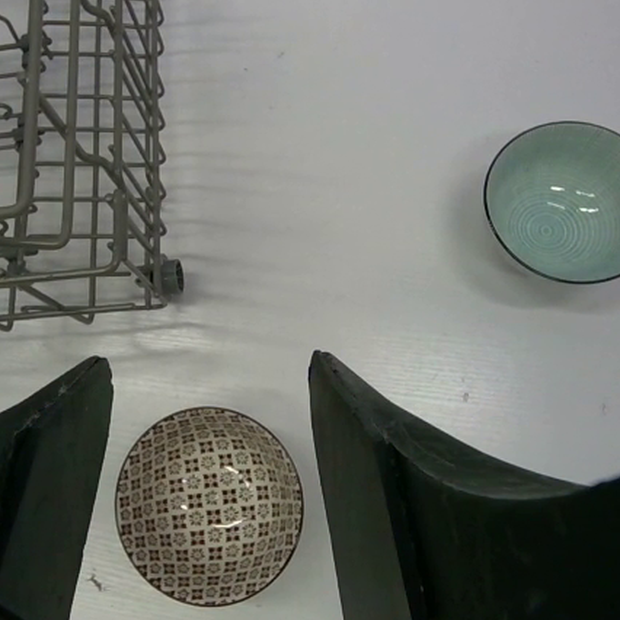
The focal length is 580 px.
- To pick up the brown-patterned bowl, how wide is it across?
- 11.6 centimeters
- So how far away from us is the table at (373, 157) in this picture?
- 45.3 centimeters
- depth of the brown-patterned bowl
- 39.7 centimeters
